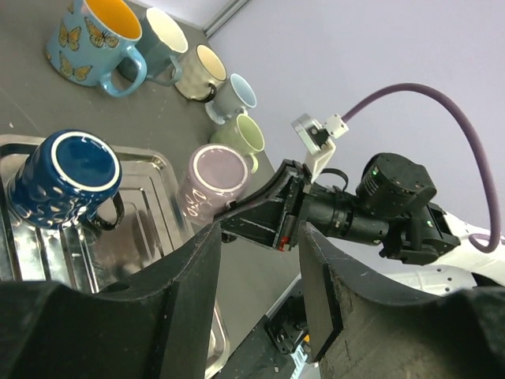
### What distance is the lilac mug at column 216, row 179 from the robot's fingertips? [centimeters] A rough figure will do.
I estimate 24 centimeters.

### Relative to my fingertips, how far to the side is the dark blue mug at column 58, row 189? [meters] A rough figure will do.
Around 0.19 meters left.

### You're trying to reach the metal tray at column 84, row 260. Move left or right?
Looks like left.

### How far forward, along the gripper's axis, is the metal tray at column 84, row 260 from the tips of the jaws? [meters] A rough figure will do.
0.08 meters or so.

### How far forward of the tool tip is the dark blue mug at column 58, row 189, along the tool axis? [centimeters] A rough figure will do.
11 centimeters or so.

